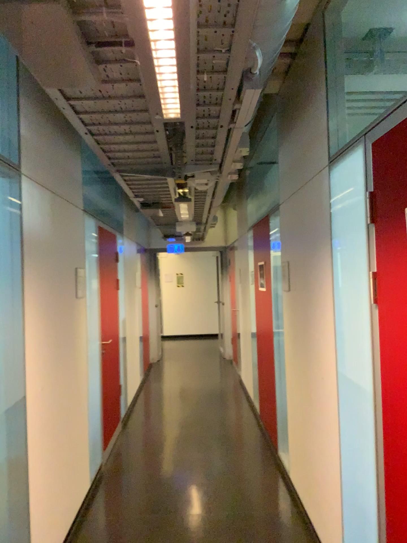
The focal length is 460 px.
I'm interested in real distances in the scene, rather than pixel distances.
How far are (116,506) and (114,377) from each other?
1.57 meters

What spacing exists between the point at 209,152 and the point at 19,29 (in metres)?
1.54

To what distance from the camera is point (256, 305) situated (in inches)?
183

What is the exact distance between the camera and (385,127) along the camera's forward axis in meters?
1.59

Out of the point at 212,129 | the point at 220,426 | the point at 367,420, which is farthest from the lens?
the point at 220,426

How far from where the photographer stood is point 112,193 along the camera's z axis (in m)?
3.99

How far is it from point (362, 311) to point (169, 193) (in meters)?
2.32

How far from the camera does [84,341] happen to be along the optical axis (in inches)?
135

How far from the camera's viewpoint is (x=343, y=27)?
8.48 ft

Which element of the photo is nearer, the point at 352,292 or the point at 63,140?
the point at 352,292

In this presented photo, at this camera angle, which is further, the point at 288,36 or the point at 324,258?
the point at 288,36

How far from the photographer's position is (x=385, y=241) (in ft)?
5.35

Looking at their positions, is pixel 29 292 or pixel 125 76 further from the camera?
pixel 29 292

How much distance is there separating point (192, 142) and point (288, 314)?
144 centimetres

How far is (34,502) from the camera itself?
88.3 inches

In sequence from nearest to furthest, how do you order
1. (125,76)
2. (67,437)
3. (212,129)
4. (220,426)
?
1. (125,76)
2. (212,129)
3. (67,437)
4. (220,426)

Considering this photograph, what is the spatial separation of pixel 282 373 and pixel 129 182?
187cm

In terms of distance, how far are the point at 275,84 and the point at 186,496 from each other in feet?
10.1

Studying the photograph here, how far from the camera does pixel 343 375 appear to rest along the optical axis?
2070mm

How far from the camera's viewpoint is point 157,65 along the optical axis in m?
1.37

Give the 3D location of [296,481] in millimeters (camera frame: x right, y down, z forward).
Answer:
(628, 1439, 3039)

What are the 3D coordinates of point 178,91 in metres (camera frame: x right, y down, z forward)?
(-0.08, -0.58, 1.52)

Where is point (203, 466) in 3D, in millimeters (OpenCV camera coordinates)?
(7, 1678, 3805)
